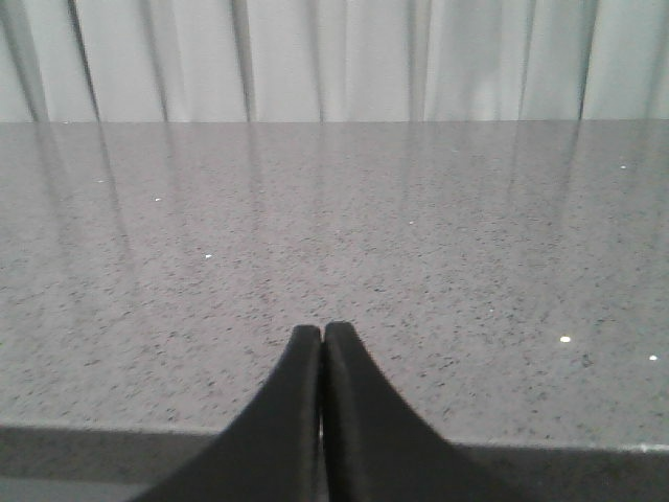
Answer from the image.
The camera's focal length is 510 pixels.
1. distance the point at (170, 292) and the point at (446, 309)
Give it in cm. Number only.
18.1
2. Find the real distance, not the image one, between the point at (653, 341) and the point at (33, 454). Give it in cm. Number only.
32.9
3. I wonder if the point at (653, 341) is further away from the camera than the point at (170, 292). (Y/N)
N
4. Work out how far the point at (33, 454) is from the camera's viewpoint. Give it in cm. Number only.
25.3
